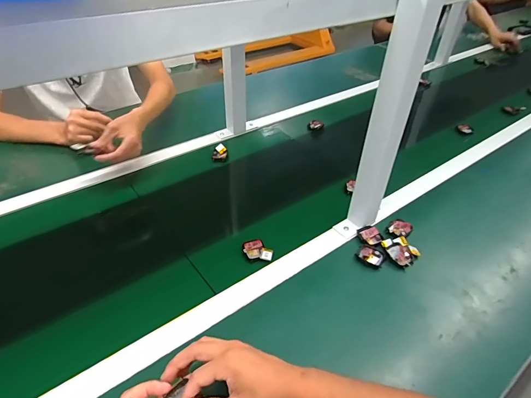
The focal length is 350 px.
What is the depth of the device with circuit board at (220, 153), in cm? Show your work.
Opposite edges: (220, 143), (220, 162)
Physical size ~ 4.6 cm
Size in the image = 162 - 143 = 19 px
Distance from the camera = focal length * physical size / size in the image = 350 * 4.6 / 19 = 84.7 cm
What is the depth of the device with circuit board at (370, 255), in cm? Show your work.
Opposite edges: (359, 249), (382, 264)
Physical size ~ 4.8 cm
Size in the image = sqrt((382 - 359)**2 + (264 - 249)**2) = 27 px
Distance from the camera = focal length * physical size / size in the image = 350 * 4.8 / 27 = 62.2 cm
